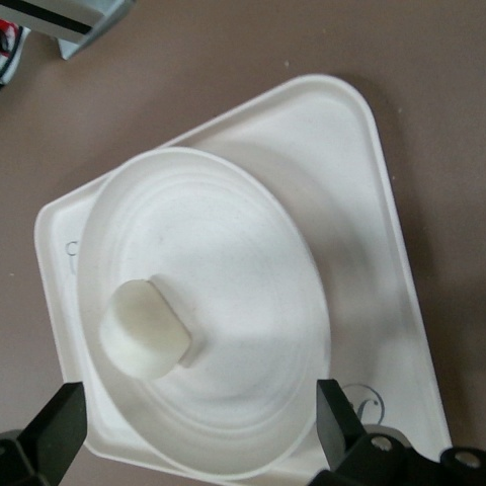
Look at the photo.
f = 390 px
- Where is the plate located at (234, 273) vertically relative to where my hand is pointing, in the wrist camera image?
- 3.3 cm up
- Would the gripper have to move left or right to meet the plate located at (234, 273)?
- Right
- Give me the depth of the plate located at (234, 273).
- Roughly 23.8 cm
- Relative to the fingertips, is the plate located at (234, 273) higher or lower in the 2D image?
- Higher
